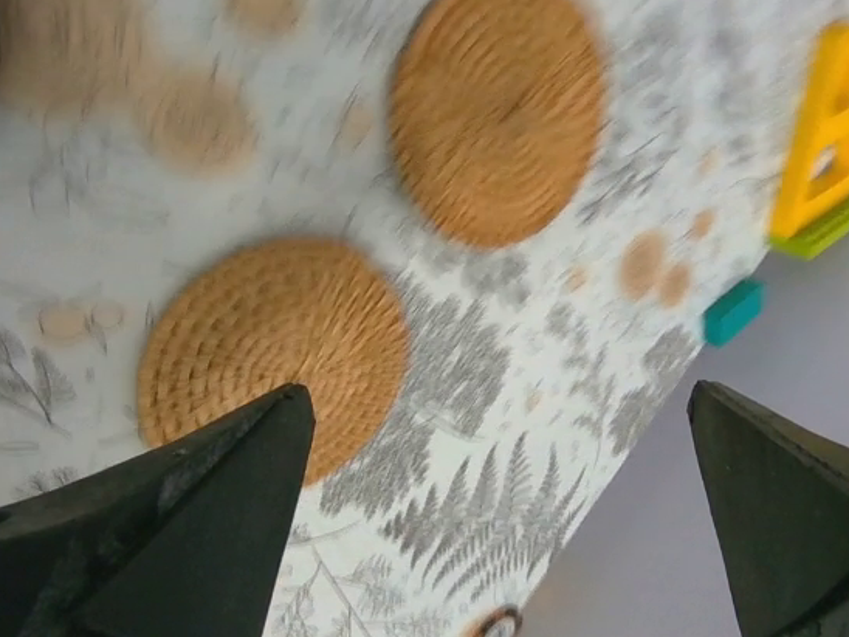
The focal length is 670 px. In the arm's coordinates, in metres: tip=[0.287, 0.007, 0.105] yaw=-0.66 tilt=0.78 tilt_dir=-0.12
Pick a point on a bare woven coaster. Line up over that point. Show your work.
Bare woven coaster: pixel (290, 316)
Going straight down, the gripper lands at: (295, 253)
Offset right in the picture ≈ -0.007 m
Offset up in the picture ≈ -0.021 m
Picture right, in the arm's axes = (cos(yaw), sin(yaw)) = (cos(-0.66), sin(-0.66)) = (0.790, -0.613)
Picture up, in the arm's axes = (-sin(yaw), cos(yaw)) = (0.613, 0.790)
Move = offset right * picture right + offset up * picture up = -0.007 * (0.790, -0.613) + (-0.021) * (0.613, 0.790) = (-0.018, -0.012) m
New position = tip + move = (0.287, 0.007) + (-0.018, -0.012) = (0.269, -0.005) m
Length of the move = sqrt((-0.018)^2 + (-0.012)^2) = 0.022 m
Lined up already (within 0.02 m)? 0.022 >= 0.02, so no
